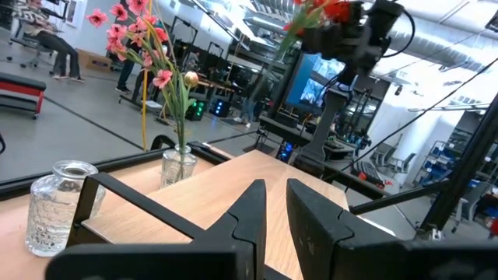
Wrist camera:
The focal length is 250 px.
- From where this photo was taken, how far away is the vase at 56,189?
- 27.2 centimeters.
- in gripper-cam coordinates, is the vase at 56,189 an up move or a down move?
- Down.
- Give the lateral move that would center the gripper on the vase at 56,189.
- Left 22.3 centimeters.
